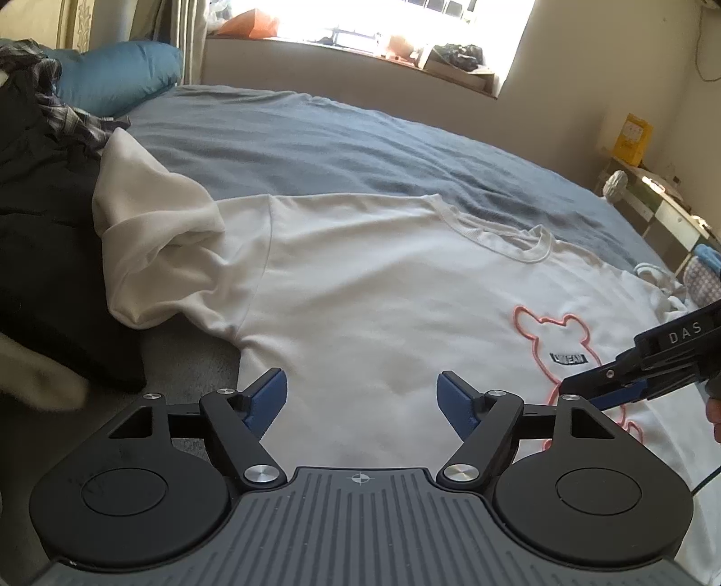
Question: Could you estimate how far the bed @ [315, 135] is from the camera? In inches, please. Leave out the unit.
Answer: 21.0

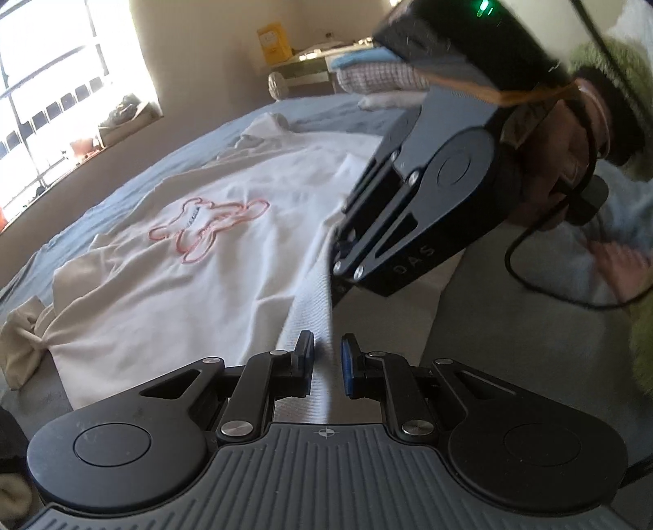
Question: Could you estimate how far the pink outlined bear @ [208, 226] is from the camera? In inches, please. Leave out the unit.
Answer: 14.1

